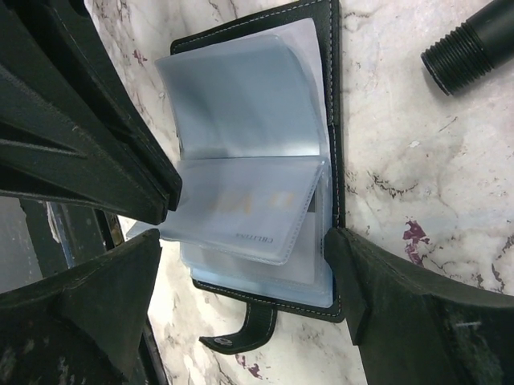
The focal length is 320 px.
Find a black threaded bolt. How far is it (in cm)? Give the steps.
Location: (479, 46)
Edges: (462, 24), (494, 68)
Size in the image = √((494 − 462)² + (68 − 24)²) = 54 px
True size ≈ 1.8 cm
Depth = focal length × true size / size in the image = 320 × 1.8 / 54 = 10.7 cm
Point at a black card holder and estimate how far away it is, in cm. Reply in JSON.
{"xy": [255, 332], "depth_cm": 19.1}
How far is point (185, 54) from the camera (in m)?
0.15
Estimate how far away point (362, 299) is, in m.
0.11
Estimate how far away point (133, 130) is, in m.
0.12
